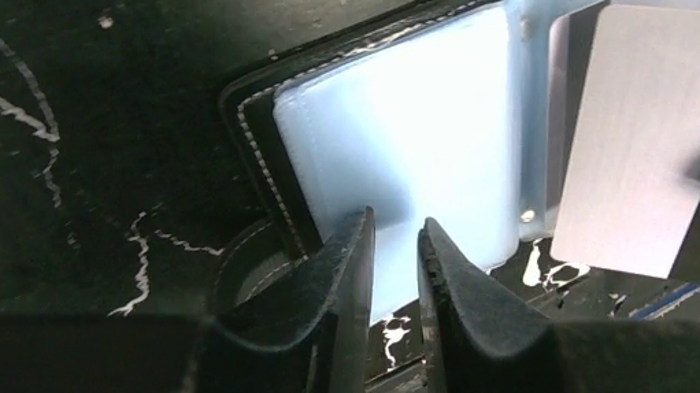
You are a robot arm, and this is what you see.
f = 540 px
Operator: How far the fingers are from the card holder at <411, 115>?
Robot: Roughly 3.3 cm.
